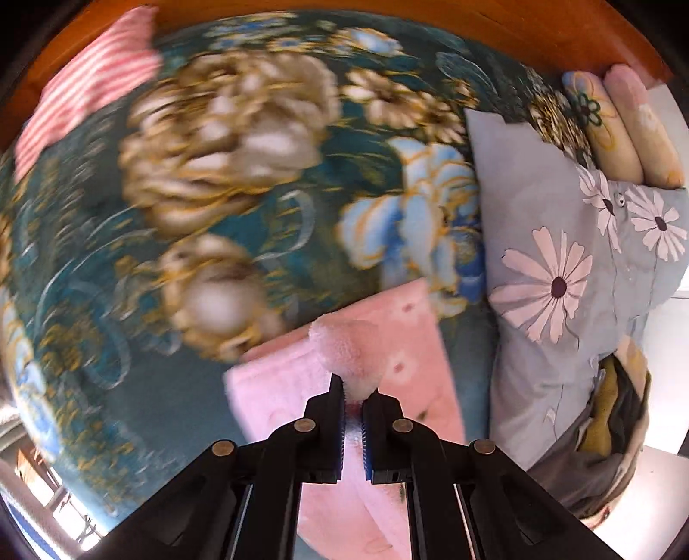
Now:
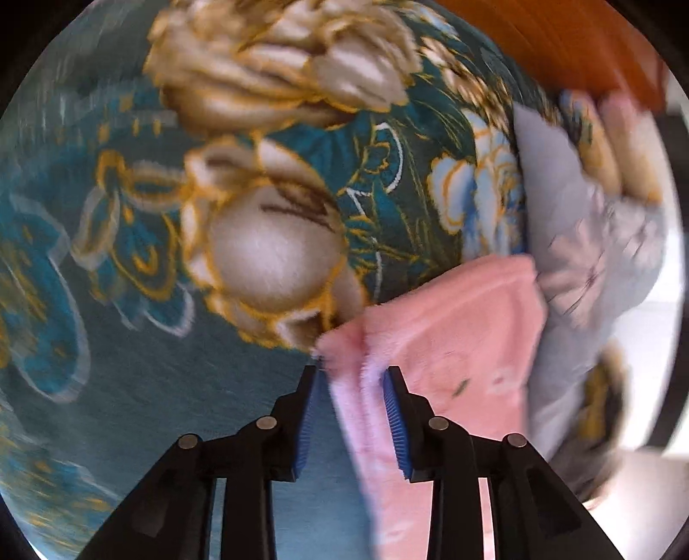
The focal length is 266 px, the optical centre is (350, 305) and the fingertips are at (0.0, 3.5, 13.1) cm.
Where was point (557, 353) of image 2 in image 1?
[515, 367]
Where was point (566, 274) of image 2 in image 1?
[519, 288]
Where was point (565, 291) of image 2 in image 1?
[519, 306]
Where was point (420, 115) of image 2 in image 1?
[334, 167]
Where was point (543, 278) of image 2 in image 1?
[494, 292]
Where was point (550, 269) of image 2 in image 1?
[504, 283]
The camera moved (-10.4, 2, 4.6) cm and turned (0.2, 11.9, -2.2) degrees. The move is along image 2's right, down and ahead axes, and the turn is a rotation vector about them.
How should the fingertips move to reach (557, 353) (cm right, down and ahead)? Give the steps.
In image 1: (515, 367)
Lens distortion: too large to triangulate
Estimated depth ≈ 21.9 cm
Right of the camera ≈ 22.3 cm
Down from the camera ≈ 5.2 cm
From the fingertips = (right, down, depth) - fingertips = (22.3, 5.2, 21.9) - (0.0, 3.5, 13.1) = (22.3, 1.7, 8.8) cm
Between the fingers? no
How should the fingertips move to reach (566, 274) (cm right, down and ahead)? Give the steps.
In image 1: (519, 288)
Lens distortion: too large to triangulate
Estimated depth ≈ 20.4 cm
Right of the camera ≈ 22.2 cm
Down from the camera ≈ -3.2 cm
From the fingertips = (right, down, depth) - fingertips = (22.2, -3.2, 20.4) - (0.0, 3.5, 13.1) = (22.2, -6.7, 7.3) cm
Between the fingers? no
